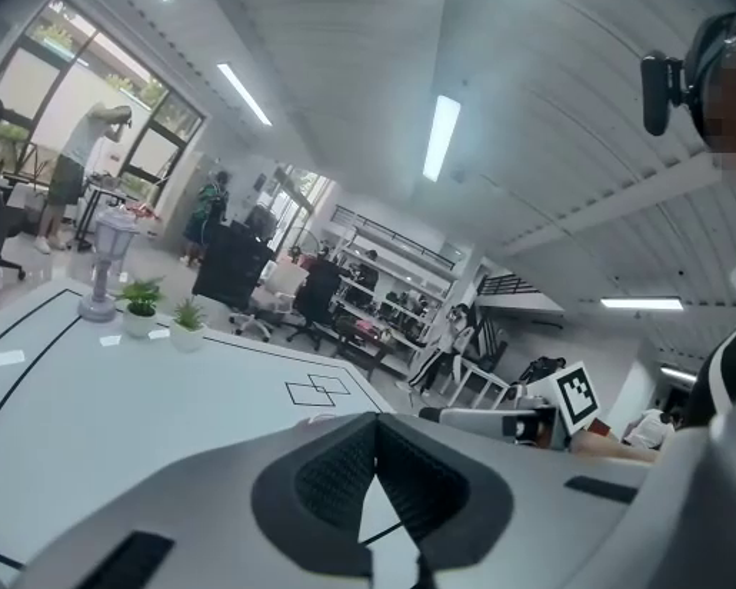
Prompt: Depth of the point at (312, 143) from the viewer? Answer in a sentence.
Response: In this image, the depth of the point at (312, 143) is roughly 324.3 cm.

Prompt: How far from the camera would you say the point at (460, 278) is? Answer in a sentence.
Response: From where the picture was taken, the point at (460, 278) is about 349.5 cm away.

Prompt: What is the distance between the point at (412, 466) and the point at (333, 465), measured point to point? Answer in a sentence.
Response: The actual distance between the point at (412, 466) and the point at (333, 465) is close to 3.1 cm.

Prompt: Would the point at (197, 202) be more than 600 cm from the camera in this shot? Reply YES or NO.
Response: NO.

